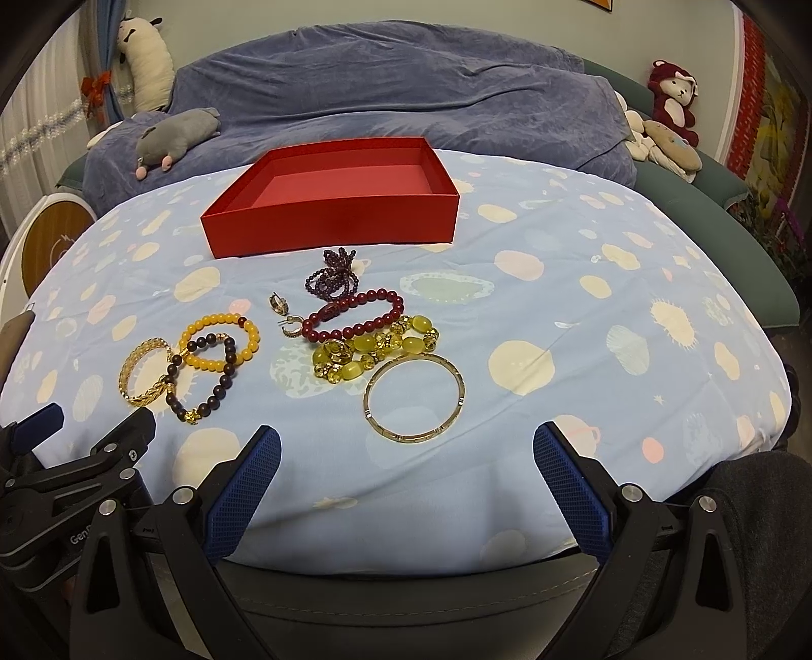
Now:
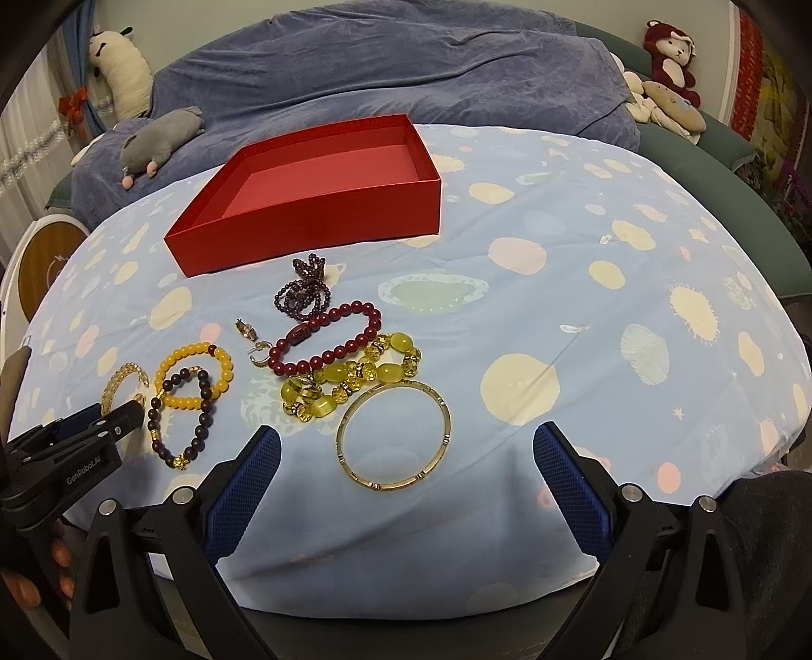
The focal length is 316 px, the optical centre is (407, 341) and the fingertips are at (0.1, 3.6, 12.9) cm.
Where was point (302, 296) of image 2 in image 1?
[332, 282]
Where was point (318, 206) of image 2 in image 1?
[346, 208]
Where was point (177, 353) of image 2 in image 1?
[206, 319]
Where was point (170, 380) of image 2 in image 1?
[195, 342]
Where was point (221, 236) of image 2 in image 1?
[252, 224]
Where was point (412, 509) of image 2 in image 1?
[430, 458]
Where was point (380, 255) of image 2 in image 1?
[401, 255]
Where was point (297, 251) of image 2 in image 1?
[324, 245]
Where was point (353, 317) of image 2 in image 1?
[378, 302]
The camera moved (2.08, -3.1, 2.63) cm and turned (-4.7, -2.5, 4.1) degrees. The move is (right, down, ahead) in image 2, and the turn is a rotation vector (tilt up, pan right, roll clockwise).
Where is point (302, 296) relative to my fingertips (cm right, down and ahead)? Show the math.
Match in image 1: (332, 282)
Lens distortion: too large to triangulate
Depth ≈ 20.9 cm
Right of the camera ≈ -7.3 cm
Down from the camera ≈ -3.1 cm
Offset = (right, down, depth) − fingertips = (-7.3, -3.1, 20.9) − (0.1, 3.6, 12.9) = (-7.4, -6.7, 8.0) cm
If I closed now, would that point be between the fingertips? no
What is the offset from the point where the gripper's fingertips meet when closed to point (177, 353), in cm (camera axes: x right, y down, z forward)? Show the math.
Match in image 1: (206, 319)
Lens distortion: too large to triangulate
Depth ≈ 18.8 cm
Right of the camera ≈ -17.1 cm
Down from the camera ≈ 0.9 cm
Offset = (right, down, depth) − fingertips = (-17.1, 0.9, 18.8) − (0.1, 3.6, 12.9) = (-17.2, -2.7, 5.9) cm
If I closed now, would that point be between the fingertips? no
